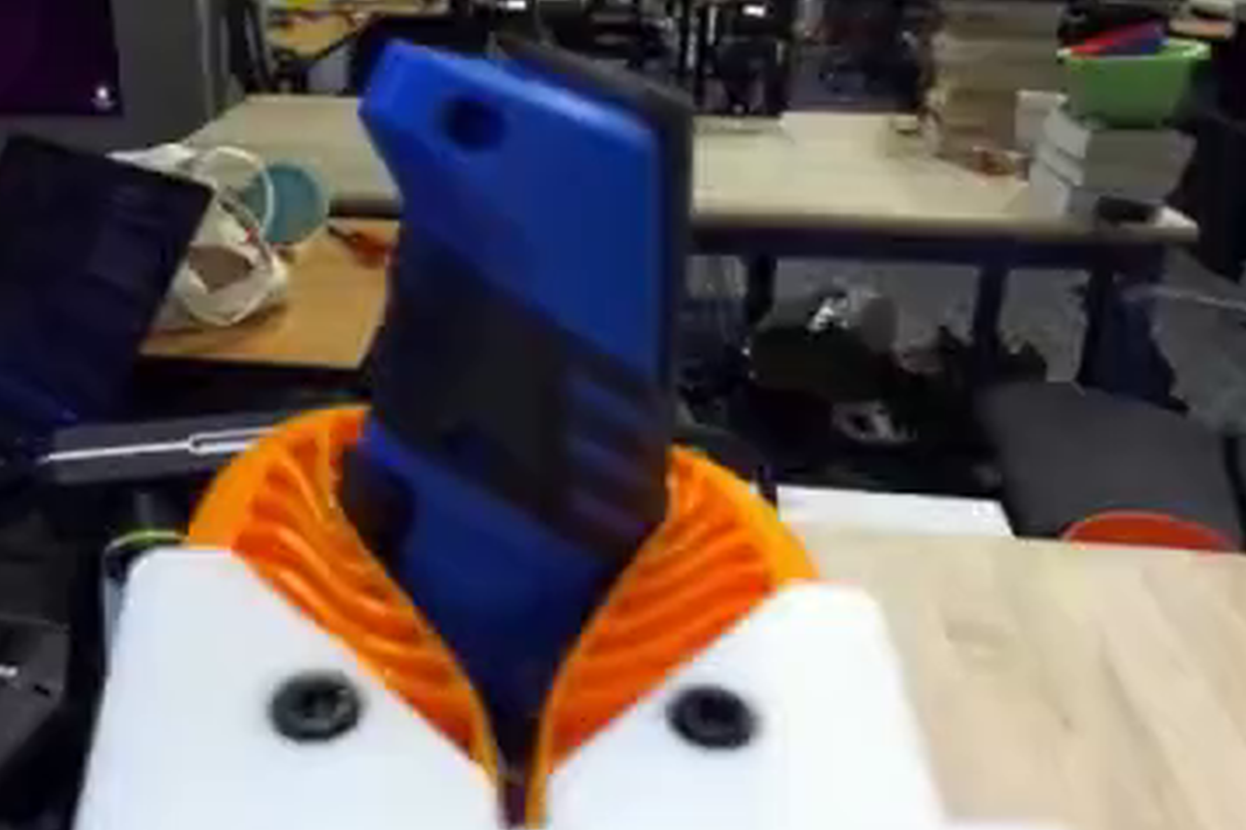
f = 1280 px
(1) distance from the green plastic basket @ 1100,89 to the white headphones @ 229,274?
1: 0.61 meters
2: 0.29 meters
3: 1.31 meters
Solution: 3
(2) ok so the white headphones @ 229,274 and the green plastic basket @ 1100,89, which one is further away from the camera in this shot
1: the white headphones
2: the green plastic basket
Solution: 2
